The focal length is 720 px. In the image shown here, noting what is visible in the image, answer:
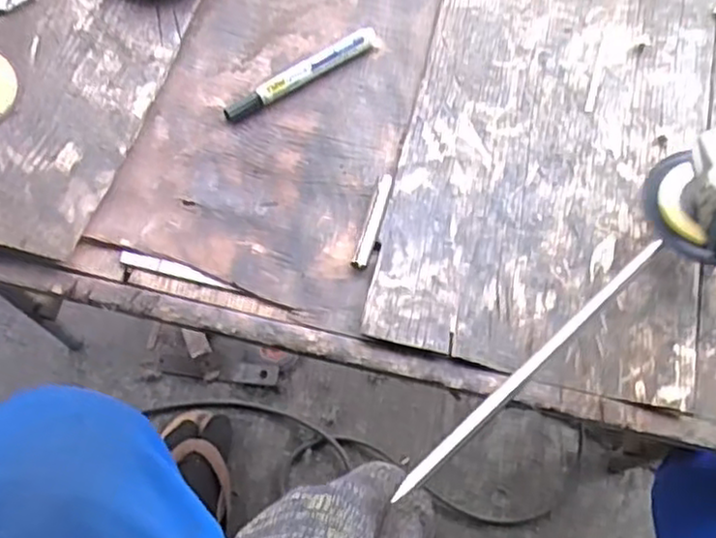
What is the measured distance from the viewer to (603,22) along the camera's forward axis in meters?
0.605

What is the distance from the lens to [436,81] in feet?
1.907

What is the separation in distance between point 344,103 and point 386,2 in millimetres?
102

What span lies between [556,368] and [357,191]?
19.5 centimetres

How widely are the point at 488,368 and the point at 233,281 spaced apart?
0.626 feet

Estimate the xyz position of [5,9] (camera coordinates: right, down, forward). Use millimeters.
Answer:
(-265, -195, 541)

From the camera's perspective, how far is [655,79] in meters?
0.586

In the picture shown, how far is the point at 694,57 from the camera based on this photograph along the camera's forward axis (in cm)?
59.4

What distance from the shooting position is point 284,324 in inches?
20.05

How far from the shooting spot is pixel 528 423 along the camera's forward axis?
0.878 meters

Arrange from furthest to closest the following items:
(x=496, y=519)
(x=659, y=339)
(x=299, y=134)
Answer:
(x=496, y=519) → (x=299, y=134) → (x=659, y=339)

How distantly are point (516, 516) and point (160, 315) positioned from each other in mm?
523

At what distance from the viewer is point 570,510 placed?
2.741 feet

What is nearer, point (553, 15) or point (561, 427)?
point (553, 15)

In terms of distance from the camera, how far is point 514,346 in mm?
510

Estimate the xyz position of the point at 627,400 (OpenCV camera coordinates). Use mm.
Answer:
(186, 90, 496)

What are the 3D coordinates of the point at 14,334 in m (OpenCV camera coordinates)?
(-0.420, 0.080, 0.880)

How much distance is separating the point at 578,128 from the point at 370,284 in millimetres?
215

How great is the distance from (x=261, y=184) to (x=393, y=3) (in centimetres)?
19.8

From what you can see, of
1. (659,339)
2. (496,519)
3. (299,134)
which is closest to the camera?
(659,339)

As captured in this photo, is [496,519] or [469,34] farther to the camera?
[496,519]

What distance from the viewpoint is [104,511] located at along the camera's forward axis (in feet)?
1.186

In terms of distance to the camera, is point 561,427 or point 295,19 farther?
point 561,427
